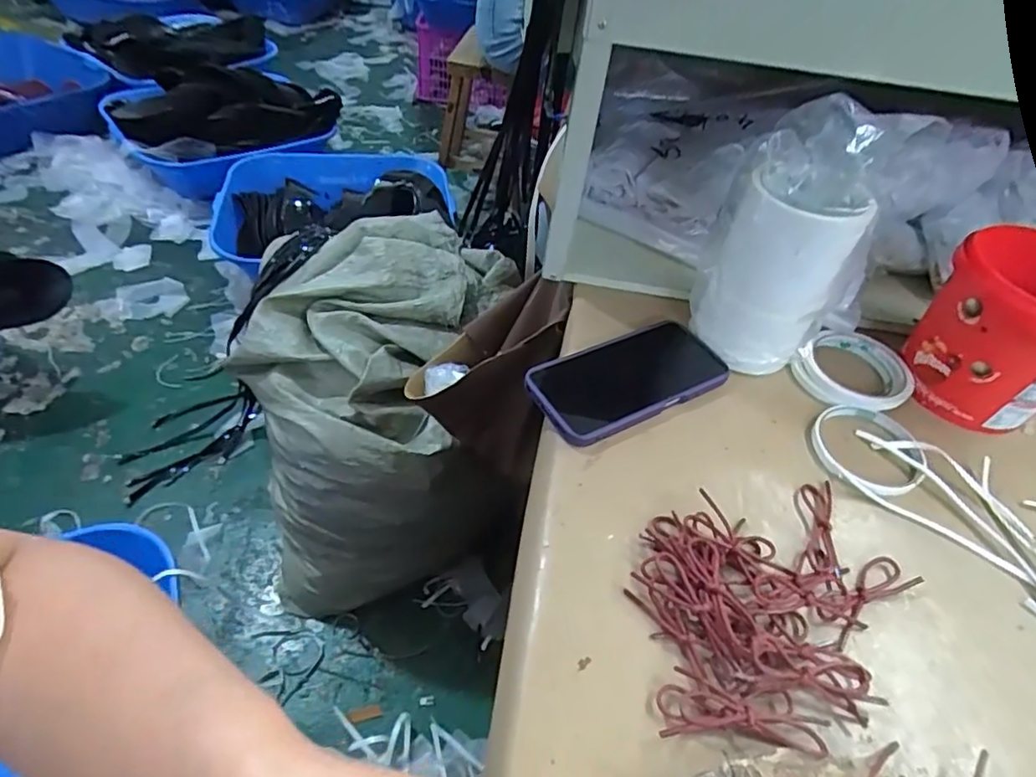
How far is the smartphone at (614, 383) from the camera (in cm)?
48.9
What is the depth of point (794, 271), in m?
0.439
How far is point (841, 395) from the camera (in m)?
0.498
